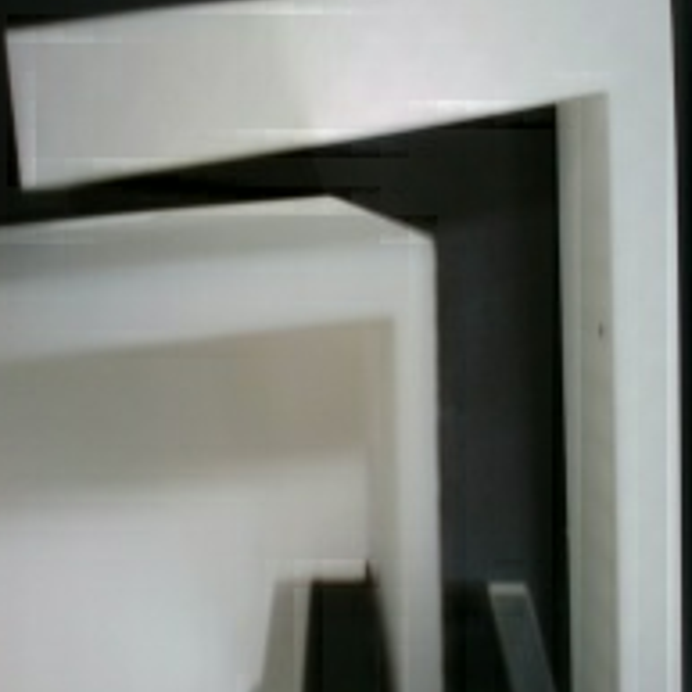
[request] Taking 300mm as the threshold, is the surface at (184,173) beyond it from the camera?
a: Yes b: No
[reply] b
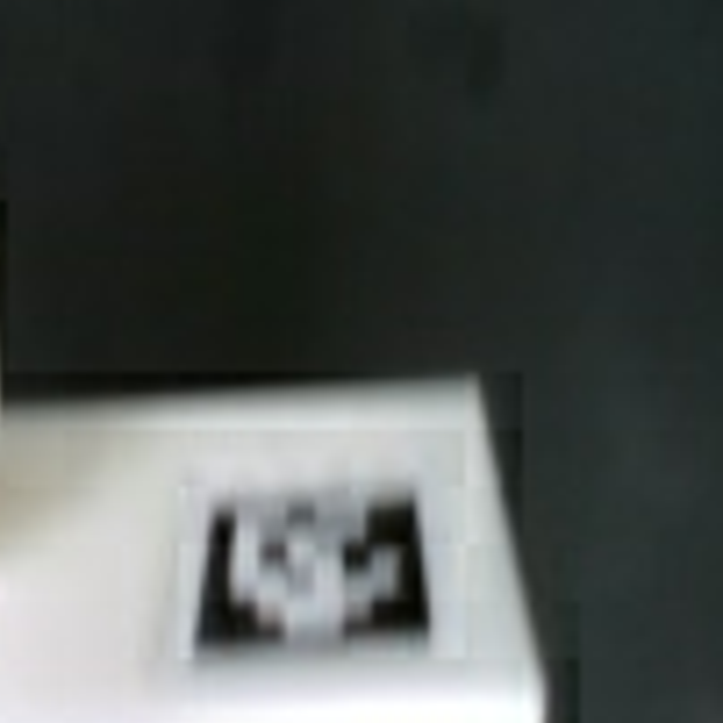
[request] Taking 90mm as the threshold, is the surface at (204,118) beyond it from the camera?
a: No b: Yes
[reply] b
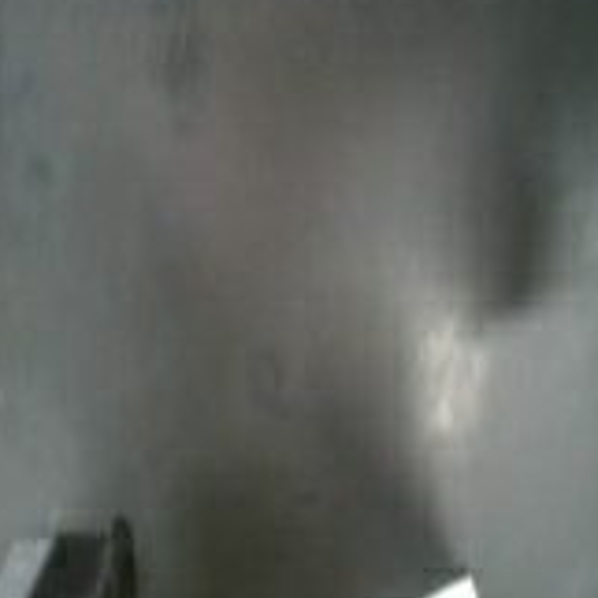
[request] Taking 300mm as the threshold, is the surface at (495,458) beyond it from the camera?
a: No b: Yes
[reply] a
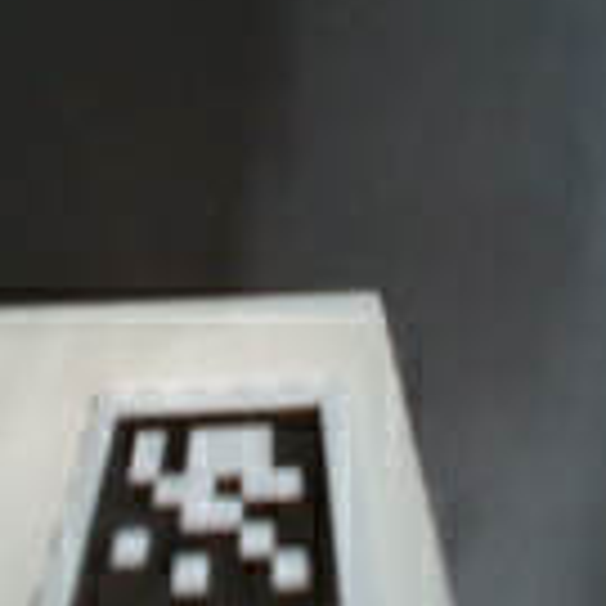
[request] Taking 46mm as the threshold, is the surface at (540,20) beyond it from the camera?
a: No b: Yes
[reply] b
